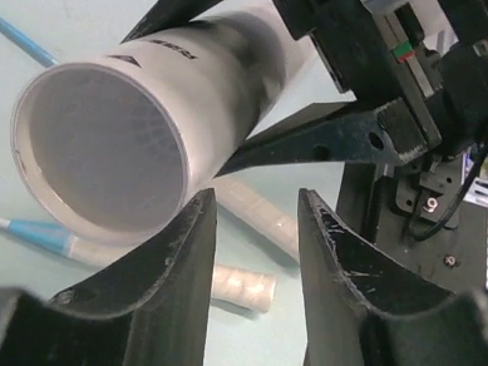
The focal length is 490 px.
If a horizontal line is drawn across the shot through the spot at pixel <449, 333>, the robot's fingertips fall above it.
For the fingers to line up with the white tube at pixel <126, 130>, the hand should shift 4.9cm to the left.
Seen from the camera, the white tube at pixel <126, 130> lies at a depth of 18.4cm.
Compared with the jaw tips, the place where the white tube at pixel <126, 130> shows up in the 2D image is higher.
